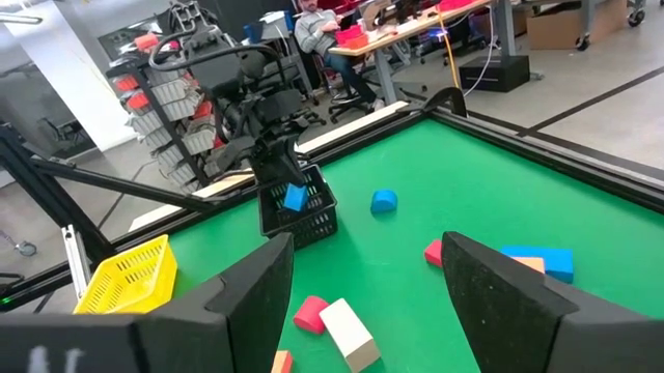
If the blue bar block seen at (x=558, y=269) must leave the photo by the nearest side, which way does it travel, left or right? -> Right.
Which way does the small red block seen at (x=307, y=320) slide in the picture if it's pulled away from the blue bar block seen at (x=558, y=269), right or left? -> Left.
